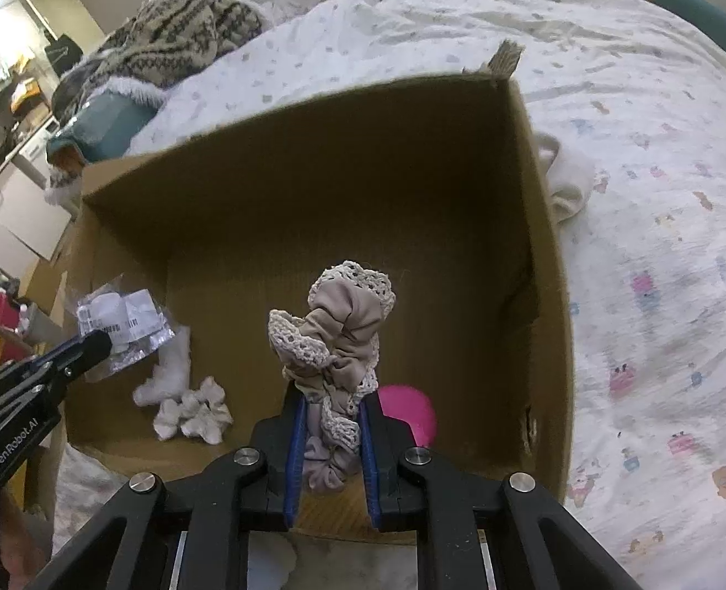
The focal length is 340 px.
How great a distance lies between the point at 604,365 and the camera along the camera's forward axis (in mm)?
182

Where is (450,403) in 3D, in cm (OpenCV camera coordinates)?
(5.3, 6.4, 19.2)

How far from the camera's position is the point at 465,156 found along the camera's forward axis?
0.175 m

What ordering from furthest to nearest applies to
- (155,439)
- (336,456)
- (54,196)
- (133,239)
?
(54,196) > (133,239) > (155,439) > (336,456)

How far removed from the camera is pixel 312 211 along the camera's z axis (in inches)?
9.39

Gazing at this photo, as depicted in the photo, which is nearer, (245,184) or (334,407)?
(334,407)

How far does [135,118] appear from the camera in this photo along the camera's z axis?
0.479 meters

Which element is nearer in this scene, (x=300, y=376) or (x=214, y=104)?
(x=300, y=376)

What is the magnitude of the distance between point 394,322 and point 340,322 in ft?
0.364

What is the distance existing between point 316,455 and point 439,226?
16.2cm

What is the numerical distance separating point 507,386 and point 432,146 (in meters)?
0.143

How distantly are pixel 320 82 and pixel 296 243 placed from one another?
42.4 cm

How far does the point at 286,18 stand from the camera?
0.739m

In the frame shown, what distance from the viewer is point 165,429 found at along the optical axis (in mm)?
199

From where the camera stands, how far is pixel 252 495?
0.210ft

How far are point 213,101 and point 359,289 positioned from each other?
581 millimetres

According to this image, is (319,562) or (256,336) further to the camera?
(256,336)

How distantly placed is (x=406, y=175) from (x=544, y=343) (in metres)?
0.128

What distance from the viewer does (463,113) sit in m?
0.140

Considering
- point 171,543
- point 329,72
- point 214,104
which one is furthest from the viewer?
point 329,72

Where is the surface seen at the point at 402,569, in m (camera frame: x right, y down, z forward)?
(0.027, 0.154, 0.145)

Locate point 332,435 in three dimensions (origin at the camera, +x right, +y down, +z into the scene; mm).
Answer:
(-9, 44, 100)

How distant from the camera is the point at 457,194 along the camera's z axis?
21.3 cm
